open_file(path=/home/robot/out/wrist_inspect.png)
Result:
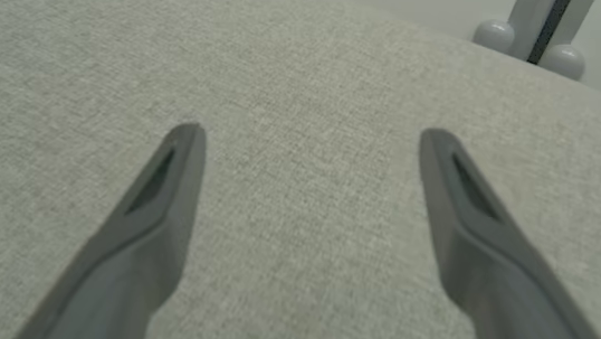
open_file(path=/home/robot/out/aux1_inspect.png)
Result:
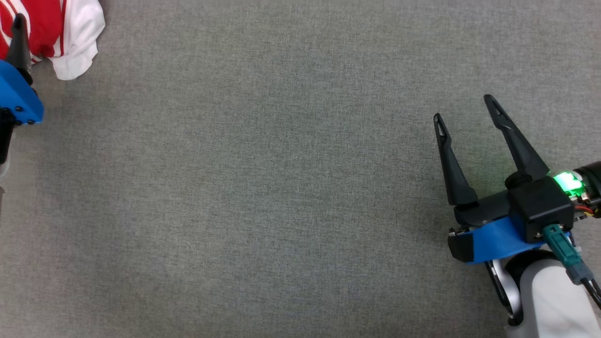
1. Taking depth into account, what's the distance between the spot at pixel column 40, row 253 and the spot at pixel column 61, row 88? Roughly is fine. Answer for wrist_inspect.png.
7 cm
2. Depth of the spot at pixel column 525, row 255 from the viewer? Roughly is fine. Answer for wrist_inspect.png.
8 cm
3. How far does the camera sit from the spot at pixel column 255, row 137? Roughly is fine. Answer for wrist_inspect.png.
18 cm
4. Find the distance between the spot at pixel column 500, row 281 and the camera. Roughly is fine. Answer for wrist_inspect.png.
7 cm
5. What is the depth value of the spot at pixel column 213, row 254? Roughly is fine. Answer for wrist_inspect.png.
15 cm
